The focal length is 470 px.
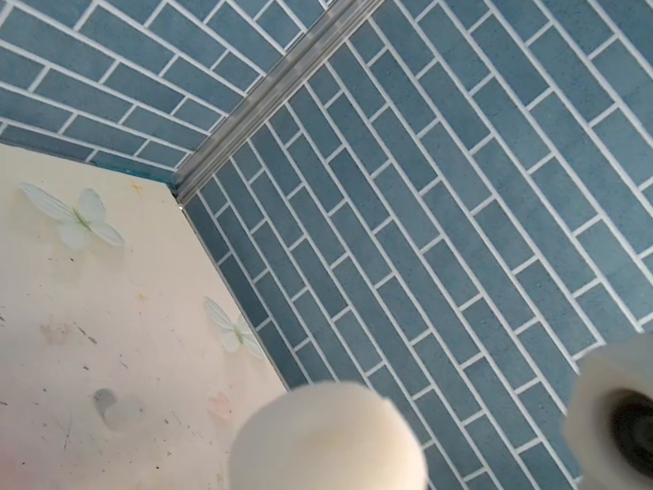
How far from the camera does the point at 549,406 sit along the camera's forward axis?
602 millimetres

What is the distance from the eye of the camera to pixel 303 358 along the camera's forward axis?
73.2 centimetres

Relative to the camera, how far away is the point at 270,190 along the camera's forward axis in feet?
2.49

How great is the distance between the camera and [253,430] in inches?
2.49

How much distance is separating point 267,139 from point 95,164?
253 mm

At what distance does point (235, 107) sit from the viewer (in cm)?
75.1

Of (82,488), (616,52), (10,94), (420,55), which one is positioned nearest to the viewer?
(82,488)

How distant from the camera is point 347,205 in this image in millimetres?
712

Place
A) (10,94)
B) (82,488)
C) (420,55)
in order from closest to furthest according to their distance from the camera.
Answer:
(82,488) → (10,94) → (420,55)

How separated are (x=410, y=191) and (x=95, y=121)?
42.1 centimetres

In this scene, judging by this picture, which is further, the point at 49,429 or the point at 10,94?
the point at 10,94

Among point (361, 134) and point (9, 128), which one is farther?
point (361, 134)

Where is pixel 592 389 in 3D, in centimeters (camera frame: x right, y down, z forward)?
(6.8, 3.5, 12.0)

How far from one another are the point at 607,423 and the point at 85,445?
0.38 m

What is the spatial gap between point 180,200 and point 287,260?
0.691ft

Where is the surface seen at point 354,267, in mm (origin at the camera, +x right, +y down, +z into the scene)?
(40, 37, 704)

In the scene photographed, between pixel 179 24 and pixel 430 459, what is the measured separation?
0.62 m

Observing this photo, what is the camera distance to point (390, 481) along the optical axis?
5.8cm

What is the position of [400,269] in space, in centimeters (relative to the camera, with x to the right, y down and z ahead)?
(10.5, 3.8, 68.0)

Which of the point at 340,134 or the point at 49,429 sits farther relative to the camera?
the point at 340,134

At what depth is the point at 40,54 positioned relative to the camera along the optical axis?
1.602 ft

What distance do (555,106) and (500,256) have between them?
186mm

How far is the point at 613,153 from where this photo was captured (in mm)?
596
